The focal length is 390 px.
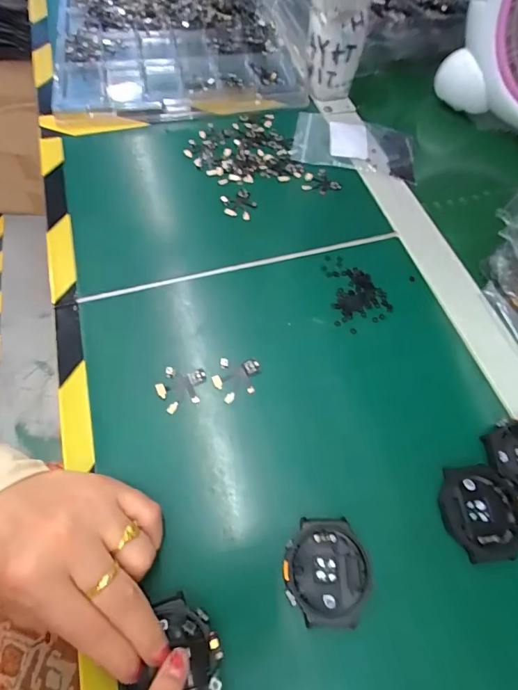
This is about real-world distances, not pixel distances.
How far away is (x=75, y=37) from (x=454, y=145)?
0.512 meters

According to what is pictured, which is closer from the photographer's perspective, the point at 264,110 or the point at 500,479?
the point at 500,479

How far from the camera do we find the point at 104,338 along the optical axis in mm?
295

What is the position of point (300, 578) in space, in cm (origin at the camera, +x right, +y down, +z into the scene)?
(2.3, 13.2, 22.2)

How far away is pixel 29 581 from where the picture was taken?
174mm

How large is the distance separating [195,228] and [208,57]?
0.893ft

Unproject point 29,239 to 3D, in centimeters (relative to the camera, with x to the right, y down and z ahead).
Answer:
(-83.5, -38.4, 142.9)

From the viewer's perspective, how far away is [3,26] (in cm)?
100.3

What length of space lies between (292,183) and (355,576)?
343 millimetres

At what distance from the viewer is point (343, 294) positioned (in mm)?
327

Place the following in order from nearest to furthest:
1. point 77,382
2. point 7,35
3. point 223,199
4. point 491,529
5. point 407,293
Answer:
point 491,529 < point 77,382 < point 407,293 < point 223,199 < point 7,35

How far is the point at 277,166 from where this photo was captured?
40.6cm

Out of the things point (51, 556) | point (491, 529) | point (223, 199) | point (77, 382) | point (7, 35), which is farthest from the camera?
point (7, 35)

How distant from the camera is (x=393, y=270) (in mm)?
342

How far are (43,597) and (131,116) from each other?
44.6cm

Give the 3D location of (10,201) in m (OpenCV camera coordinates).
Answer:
(-0.868, -0.503, 1.374)

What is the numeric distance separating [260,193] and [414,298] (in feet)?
0.589

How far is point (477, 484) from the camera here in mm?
255

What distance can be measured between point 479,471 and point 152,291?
0.273m

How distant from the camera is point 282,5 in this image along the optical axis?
1.929 ft

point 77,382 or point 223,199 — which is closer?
point 77,382

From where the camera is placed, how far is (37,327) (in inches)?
45.21

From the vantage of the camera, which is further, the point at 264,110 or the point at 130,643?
the point at 264,110
